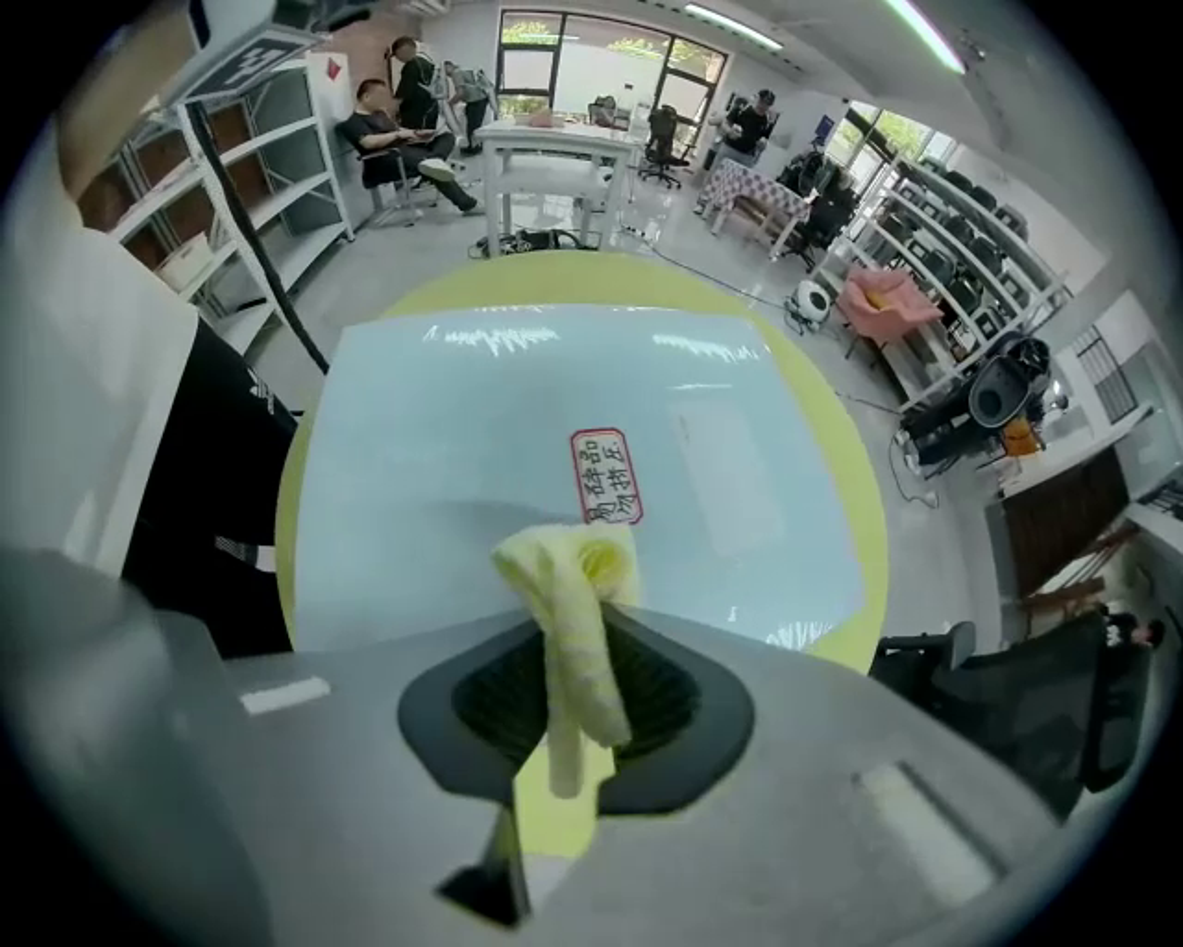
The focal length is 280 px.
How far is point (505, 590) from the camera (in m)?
0.109
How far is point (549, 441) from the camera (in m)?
0.136
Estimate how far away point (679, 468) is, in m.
0.141
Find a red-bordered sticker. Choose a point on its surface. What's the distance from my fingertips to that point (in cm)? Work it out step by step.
Where the fingertips would meet: at (566, 598), depth ≈ 10.7 cm
Red-bordered sticker: at (605, 478), depth ≈ 13.3 cm
Forward = object depth - fingertip depth = 13.3 - 10.7 = 2.6 cm
Right of the fingertips ≈ 1.7 cm
Down from the fingertips ≈ -4.8 cm
Straight-line distance = sqrt(forward^2 + right^2 + down^2) = sqrt(2.6^2 + 1.7^2 + (-4.8)^2) = 5.7 cm
